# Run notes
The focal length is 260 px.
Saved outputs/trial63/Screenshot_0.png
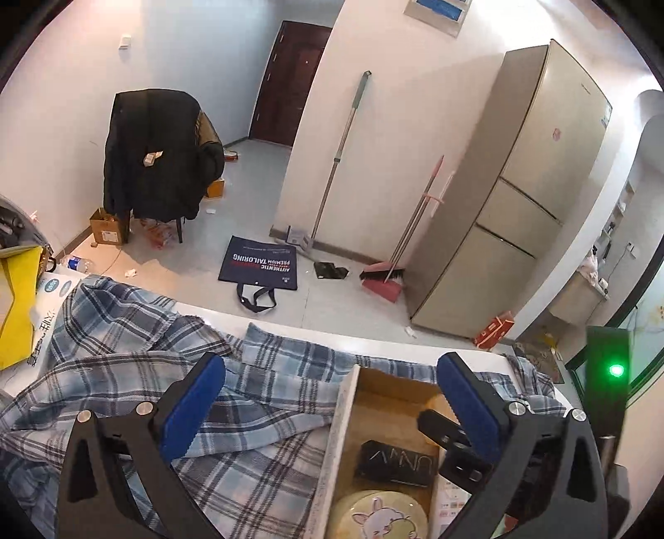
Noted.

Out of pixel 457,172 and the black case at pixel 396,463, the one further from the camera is pixel 457,172.
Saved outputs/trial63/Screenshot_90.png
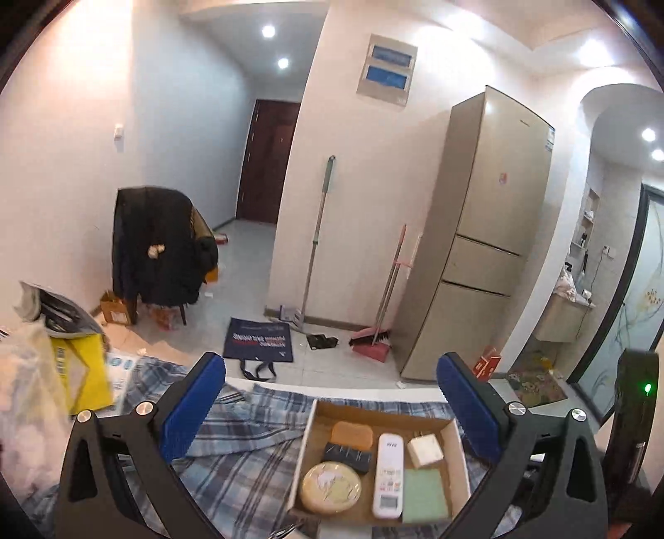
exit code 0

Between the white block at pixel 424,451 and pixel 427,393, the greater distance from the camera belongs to pixel 427,393.
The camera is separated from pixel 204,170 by 2.60 m.
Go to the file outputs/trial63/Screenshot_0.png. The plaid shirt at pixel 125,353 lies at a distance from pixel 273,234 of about 1.59 m.
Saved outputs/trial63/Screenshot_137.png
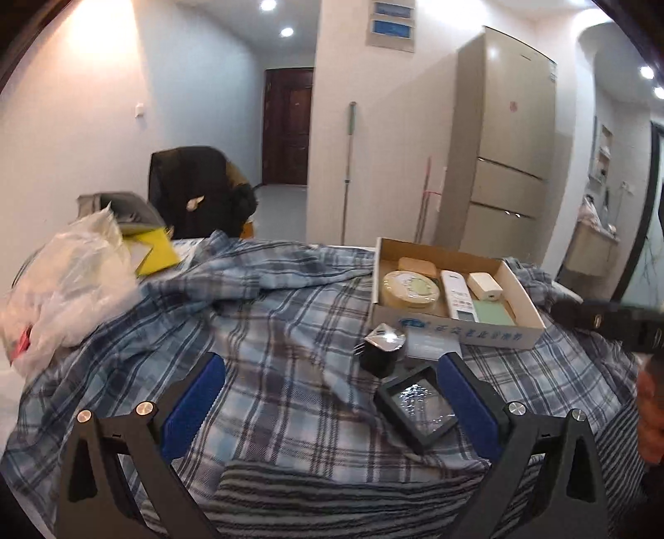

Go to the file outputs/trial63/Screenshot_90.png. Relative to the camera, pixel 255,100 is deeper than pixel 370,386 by 1.89 m.
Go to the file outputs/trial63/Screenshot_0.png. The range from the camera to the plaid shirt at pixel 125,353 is 0.15 m.
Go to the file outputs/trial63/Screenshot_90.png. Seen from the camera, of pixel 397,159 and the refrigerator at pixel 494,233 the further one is pixel 397,159.
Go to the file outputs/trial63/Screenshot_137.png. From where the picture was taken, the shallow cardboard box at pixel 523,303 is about 0.30 m away.
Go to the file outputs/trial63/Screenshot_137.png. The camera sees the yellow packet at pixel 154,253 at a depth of 0.34 m.
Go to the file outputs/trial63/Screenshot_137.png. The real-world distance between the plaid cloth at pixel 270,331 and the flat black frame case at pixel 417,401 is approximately 0.17 m.
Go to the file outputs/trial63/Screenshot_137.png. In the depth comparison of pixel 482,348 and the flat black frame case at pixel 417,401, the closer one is the flat black frame case at pixel 417,401.
